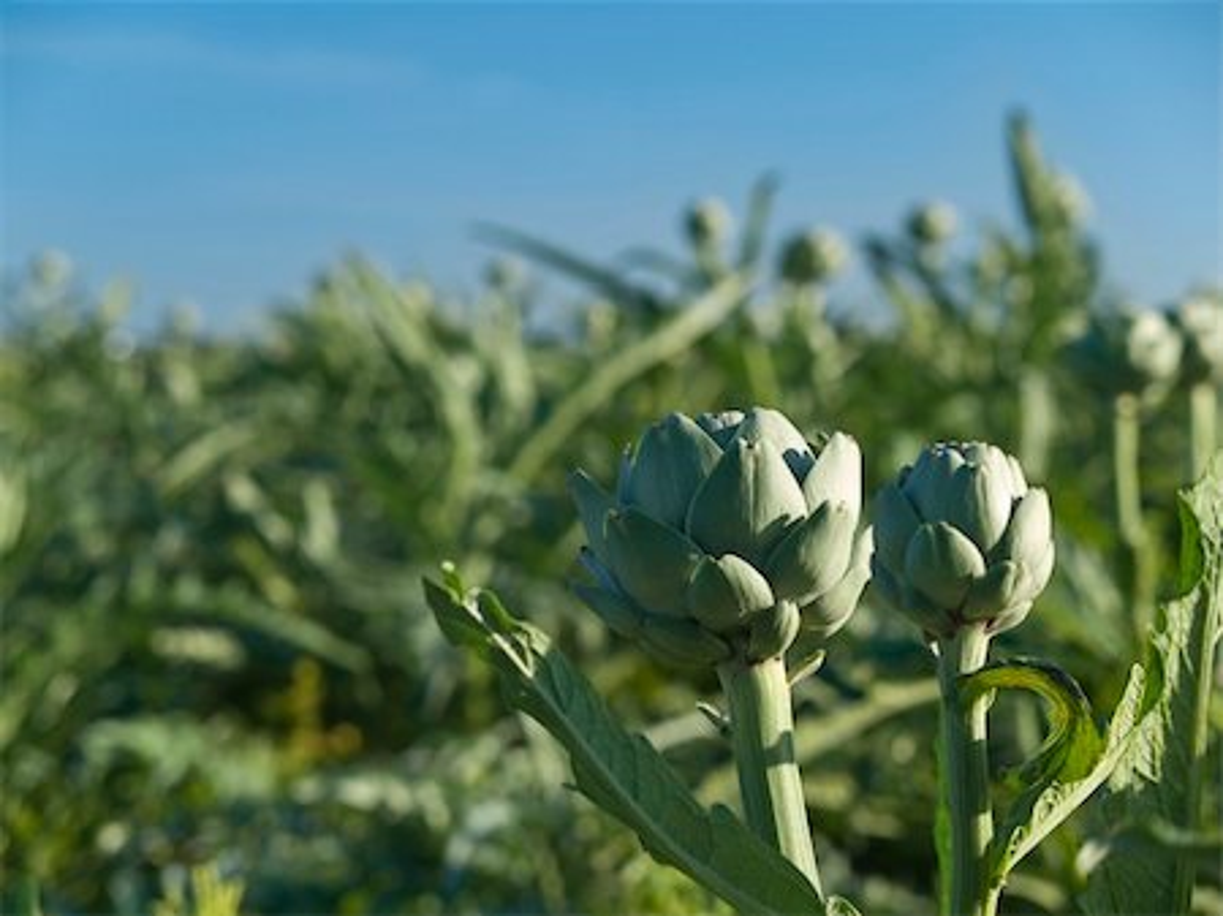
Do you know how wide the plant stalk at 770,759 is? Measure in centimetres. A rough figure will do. 2
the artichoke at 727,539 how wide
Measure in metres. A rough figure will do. 0.10
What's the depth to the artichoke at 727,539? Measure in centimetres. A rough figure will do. 109
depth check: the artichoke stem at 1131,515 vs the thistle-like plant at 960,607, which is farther artichoke stem
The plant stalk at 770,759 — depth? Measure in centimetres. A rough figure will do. 111
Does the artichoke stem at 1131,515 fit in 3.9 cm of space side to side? Yep.
